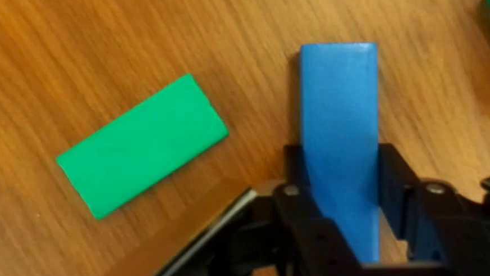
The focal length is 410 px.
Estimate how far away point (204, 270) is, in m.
0.098
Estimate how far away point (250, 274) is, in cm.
12.2
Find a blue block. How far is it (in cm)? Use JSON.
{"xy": [340, 124], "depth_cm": 16.0}
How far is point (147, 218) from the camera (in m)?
0.172
